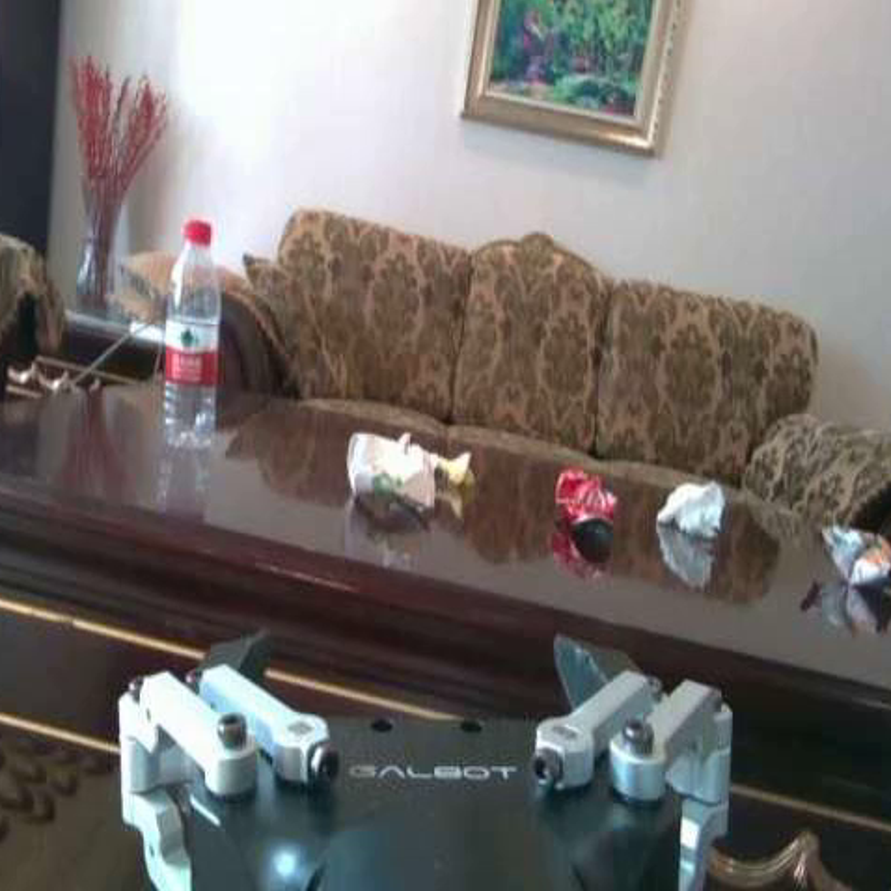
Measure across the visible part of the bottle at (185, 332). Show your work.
Physical size ≈ 6.0 cm
Endpoints: (166, 332), (217, 334)
Apparent size = √((217 − 166)² + (334 − 332)²) = 51 px
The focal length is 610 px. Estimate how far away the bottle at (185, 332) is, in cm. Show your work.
Distance = focal length × physical size ÷ apparent size = 610 × 6.0 ÷ 51 = 71.8 cm
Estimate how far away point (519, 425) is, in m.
2.23
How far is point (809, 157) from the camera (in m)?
2.41
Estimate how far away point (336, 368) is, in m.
2.03
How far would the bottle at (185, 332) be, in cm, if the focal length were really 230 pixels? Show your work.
Distance = focal length × physical size ÷ apparent size = 230 × 6.0 ÷ 51 = 27.1 cm
